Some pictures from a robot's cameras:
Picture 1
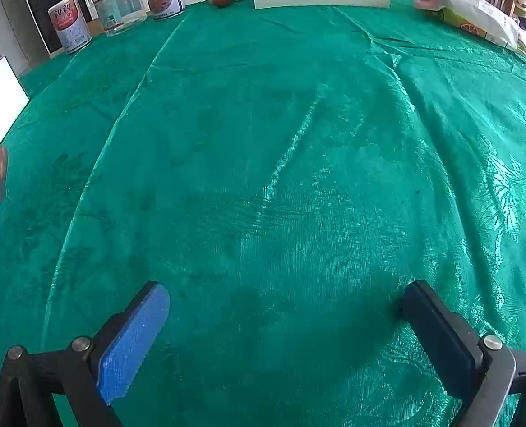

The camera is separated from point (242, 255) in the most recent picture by 13.0 cm.
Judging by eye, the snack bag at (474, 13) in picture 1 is 22.2 cm from the camera.
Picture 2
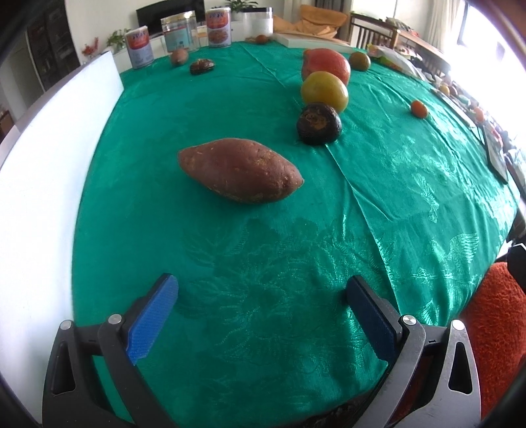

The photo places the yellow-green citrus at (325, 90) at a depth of 16.6 cm.
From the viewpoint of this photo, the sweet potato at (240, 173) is 11.6 cm away.
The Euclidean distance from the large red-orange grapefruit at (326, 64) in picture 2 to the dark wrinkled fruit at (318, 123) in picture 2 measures 10.5 cm.
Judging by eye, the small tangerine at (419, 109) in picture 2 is 21.6 cm from the camera.
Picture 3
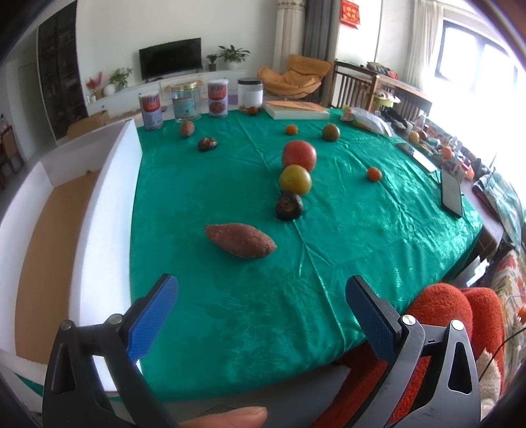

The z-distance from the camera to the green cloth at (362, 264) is 25.2 cm.
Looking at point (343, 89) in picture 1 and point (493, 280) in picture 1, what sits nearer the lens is point (493, 280) in picture 1.
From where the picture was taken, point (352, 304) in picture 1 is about 11.0 cm away.
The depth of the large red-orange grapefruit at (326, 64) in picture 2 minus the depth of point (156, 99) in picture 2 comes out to -5.2 cm.
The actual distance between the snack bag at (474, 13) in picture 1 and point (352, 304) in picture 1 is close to 42.1 cm.
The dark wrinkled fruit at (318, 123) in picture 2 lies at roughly 15.9 cm from the camera.
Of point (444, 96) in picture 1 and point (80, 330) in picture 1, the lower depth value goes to point (80, 330) in picture 1.
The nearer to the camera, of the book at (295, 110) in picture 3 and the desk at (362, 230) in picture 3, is the desk.
